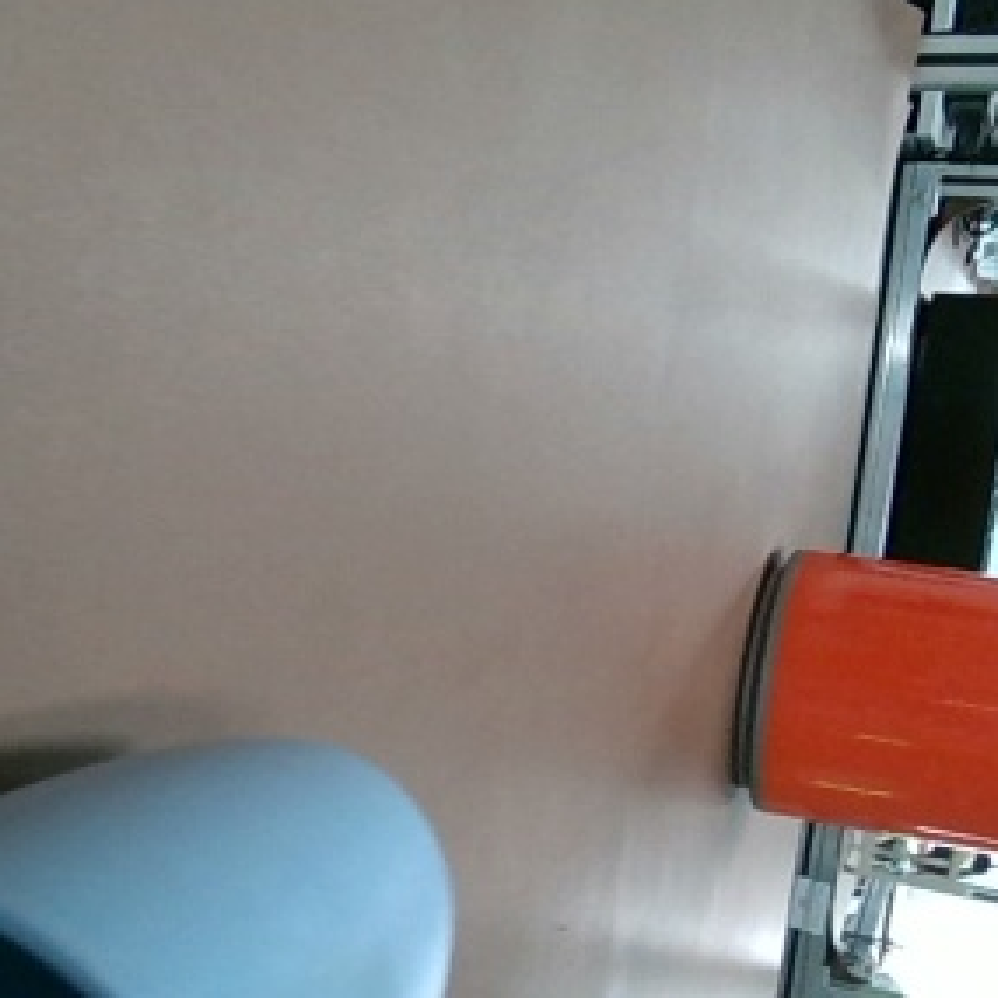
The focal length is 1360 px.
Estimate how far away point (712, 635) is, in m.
0.729
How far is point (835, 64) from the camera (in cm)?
84.2
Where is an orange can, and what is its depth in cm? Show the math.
Pixel: (915, 698)
Endpoints: (900, 831), (939, 568)
Span in pixels = √((939 − 900)² + (831 − 568)²) = 266 px
True span ≈ 16.5 cm
Depth = focal length × true span / span in pixels = 1360 × 16.5 / 266 = 84.4 cm
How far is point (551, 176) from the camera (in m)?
0.391
